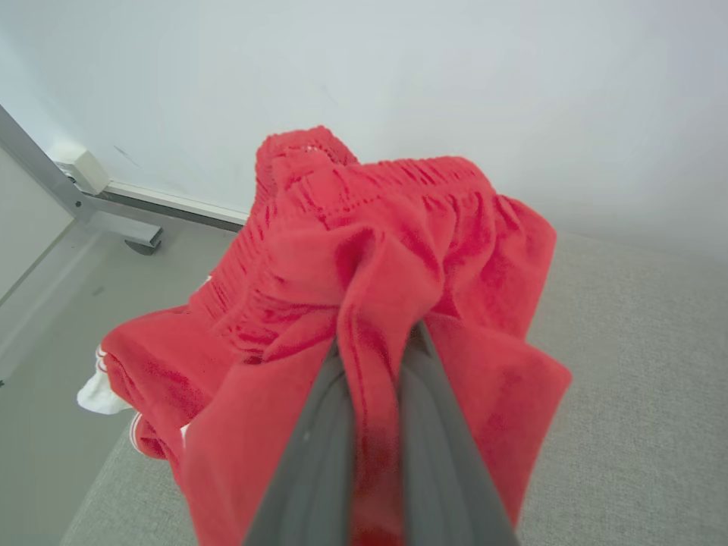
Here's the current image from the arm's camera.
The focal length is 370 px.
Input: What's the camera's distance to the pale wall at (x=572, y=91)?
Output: Maybe 38.5 cm.
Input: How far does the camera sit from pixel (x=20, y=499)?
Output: Around 57.9 cm.
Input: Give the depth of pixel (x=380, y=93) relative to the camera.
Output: Roughly 44.9 cm from the viewpoint.
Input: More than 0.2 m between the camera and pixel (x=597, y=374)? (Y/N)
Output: Y
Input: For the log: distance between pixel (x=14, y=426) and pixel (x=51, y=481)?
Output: Looks like 16.1 cm.
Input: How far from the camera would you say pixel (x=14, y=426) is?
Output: 65.4 cm, roughly.
